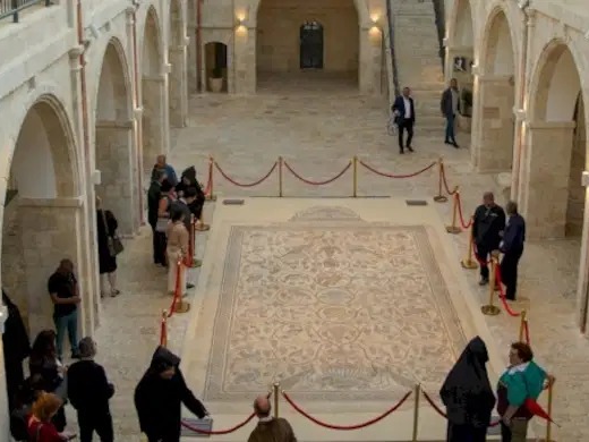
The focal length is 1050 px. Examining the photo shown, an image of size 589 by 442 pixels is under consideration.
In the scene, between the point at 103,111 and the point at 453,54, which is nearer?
the point at 103,111

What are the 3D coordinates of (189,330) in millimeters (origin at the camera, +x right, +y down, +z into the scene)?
(-1407, 1468, 14147)

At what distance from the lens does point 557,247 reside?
57.3ft

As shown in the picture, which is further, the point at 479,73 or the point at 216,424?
the point at 479,73

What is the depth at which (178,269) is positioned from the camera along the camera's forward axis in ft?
47.7

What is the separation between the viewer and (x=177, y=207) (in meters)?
14.9

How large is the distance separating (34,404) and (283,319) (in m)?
5.89

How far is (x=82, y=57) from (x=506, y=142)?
36.3 feet

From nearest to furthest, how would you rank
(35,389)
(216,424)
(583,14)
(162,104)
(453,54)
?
(35,389) < (216,424) < (583,14) < (162,104) < (453,54)

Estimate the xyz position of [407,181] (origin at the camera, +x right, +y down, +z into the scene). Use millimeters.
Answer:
(2254, -781, 21065)

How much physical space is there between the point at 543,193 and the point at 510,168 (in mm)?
4167

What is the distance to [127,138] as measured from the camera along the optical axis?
1733 cm

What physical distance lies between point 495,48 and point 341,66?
11.8 meters

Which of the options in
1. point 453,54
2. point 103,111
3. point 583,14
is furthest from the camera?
point 453,54

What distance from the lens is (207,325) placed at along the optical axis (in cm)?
1436

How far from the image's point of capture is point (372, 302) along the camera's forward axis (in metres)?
15.2

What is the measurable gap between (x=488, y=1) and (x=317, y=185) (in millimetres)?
4819

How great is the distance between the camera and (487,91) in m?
21.3

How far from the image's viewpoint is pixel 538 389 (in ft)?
33.2

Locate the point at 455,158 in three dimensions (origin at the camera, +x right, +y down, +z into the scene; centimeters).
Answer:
(350, -136, 2285)

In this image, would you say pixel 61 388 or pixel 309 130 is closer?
pixel 61 388

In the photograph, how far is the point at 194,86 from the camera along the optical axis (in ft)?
96.8

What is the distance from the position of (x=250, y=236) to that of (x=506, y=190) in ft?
17.1
